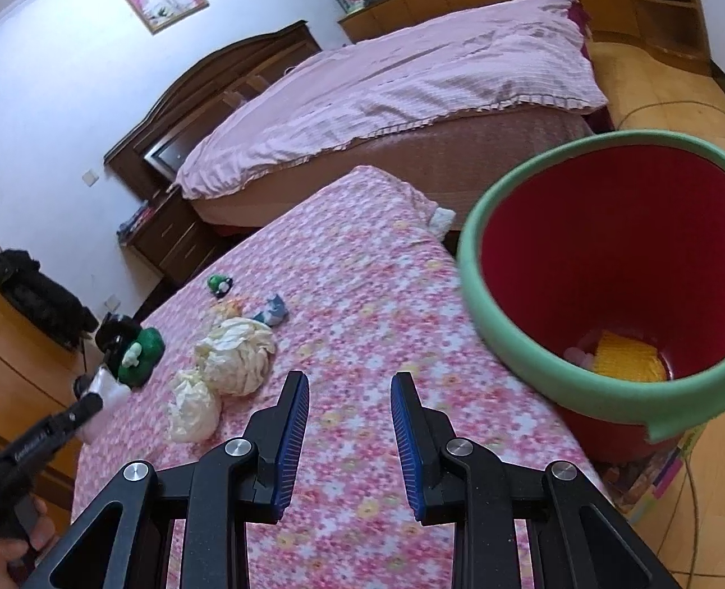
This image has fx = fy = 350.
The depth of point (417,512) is 6.8 cm.
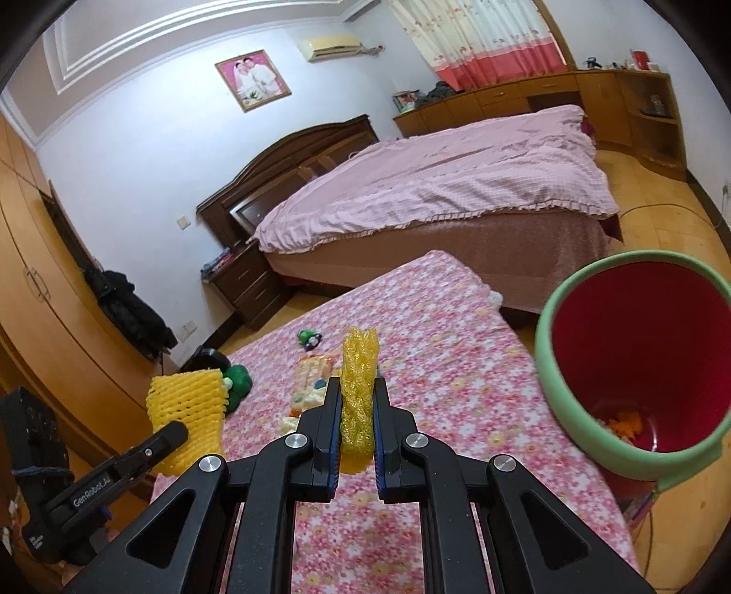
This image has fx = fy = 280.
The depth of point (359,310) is 42.4 cm.
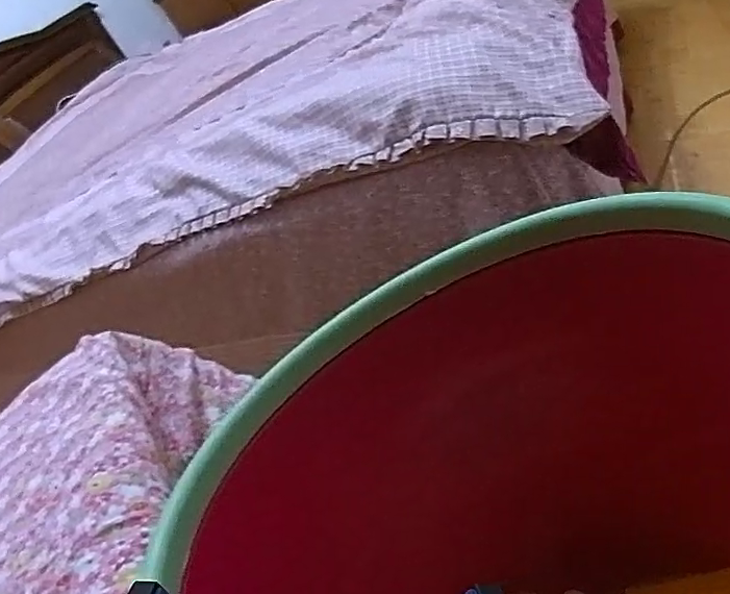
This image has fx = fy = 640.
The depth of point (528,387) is 27.8 cm.
